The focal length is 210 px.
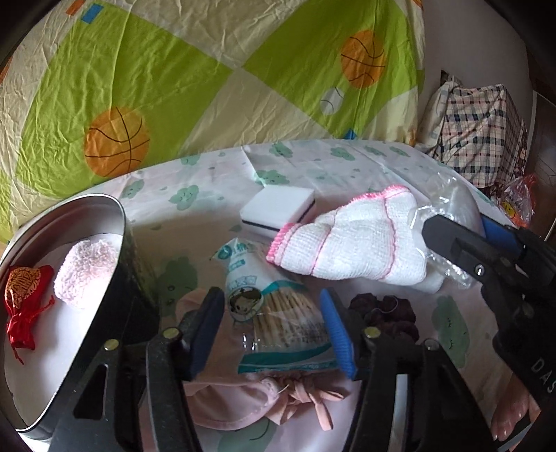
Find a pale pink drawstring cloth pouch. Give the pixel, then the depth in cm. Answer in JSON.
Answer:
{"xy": [278, 396], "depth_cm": 8.7}

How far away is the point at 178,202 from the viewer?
0.864 feet

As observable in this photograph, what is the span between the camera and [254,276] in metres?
0.130

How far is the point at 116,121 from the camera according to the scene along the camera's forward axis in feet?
0.848

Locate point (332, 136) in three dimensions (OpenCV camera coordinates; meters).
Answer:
(0.143, -0.240, 0.447)

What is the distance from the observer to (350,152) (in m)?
0.388

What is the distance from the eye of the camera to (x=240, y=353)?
10.6 centimetres

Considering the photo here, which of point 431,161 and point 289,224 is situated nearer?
point 289,224

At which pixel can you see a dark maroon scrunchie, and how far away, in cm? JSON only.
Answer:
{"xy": [385, 313], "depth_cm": 11.5}

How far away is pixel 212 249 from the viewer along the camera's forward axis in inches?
7.81

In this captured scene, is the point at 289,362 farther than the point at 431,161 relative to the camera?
No

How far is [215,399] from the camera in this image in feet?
0.304

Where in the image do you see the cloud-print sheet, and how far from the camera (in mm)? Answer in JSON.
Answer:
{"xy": [400, 163], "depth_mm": 364}

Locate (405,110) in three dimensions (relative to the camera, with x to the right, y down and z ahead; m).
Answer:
(0.347, -0.332, 0.396)

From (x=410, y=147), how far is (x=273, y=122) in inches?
15.14

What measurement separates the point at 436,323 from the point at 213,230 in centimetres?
23.3

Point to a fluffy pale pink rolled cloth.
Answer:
(87, 271)

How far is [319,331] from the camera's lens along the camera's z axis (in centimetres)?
10.8

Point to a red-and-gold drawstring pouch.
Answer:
(24, 309)

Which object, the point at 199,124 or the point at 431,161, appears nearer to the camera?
the point at 199,124

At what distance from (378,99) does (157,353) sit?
23.47 inches

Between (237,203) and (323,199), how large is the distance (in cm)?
10.7
